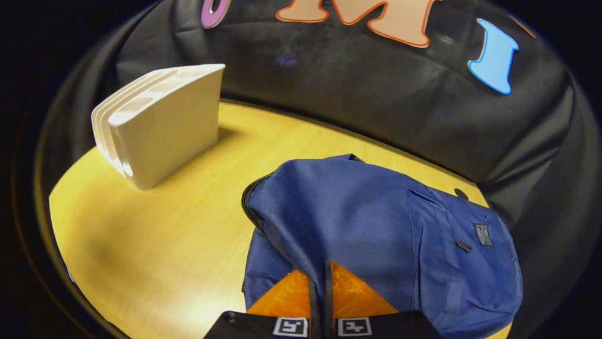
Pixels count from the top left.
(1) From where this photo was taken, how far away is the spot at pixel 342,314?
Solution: Around 66mm
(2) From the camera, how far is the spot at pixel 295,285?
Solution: Around 99mm
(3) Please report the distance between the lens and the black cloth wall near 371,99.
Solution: Around 419mm
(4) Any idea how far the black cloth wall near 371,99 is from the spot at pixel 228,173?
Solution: Around 373mm
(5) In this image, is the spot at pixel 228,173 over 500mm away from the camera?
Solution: Nope
